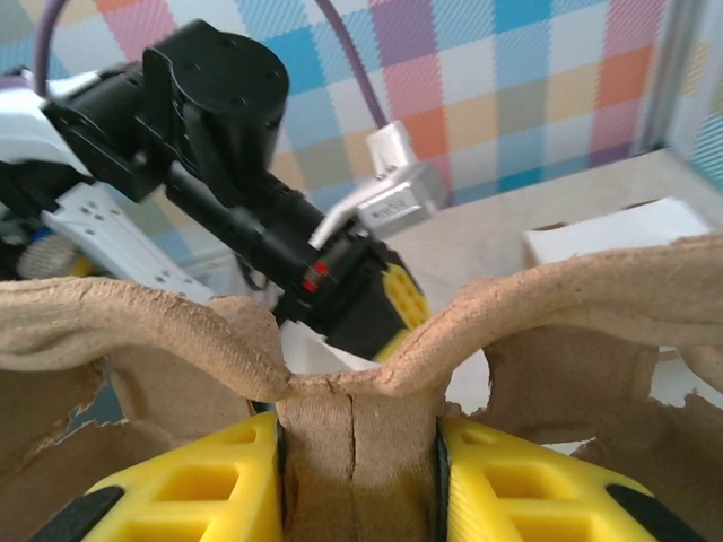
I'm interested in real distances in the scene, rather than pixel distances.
Input: What's the straight distance from pixel 623,430 over to pixel 68,206?
Output: ~52.3 centimeters
Input: How far does pixel 165,386 lie from the point of view of this shot?
Output: ~9.7 centimeters
Input: closer to camera: pixel 463,169 or pixel 481,52?
Output: Pixel 481,52
Input: please estimate depth for pixel 68,206
Output: ~46.2 centimeters
